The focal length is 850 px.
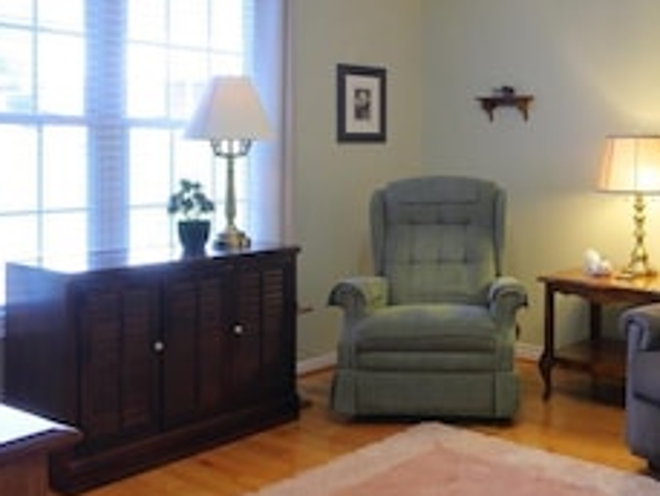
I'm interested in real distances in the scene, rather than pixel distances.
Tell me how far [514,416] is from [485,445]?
0.37 m

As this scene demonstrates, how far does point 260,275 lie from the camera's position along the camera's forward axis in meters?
3.83

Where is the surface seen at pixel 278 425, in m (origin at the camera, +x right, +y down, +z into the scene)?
(-0.19, 0.75, 3.90)

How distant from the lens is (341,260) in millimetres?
4822

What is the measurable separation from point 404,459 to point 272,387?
797 mm

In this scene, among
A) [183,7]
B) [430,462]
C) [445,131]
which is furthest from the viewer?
[445,131]

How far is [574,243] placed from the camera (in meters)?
4.55

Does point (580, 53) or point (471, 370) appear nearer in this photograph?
point (471, 370)

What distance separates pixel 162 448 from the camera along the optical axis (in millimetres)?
3532

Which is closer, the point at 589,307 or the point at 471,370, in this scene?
the point at 471,370

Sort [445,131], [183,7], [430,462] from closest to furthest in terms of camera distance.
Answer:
1. [430,462]
2. [183,7]
3. [445,131]

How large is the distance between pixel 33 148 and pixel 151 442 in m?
1.27

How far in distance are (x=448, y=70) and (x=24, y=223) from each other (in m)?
2.52

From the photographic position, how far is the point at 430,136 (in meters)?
5.19

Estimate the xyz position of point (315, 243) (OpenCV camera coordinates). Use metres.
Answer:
(-0.05, -0.04, 4.69)

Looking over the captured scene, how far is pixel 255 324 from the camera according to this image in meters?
3.83

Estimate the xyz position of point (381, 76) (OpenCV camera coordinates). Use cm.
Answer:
(32, -101, 494)

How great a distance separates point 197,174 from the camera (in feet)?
14.1

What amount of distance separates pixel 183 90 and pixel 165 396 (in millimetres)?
1446

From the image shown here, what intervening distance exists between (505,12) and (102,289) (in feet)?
8.90

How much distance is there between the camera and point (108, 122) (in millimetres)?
3898

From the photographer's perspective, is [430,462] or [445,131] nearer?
[430,462]

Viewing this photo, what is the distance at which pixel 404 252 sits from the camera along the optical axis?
4.28m
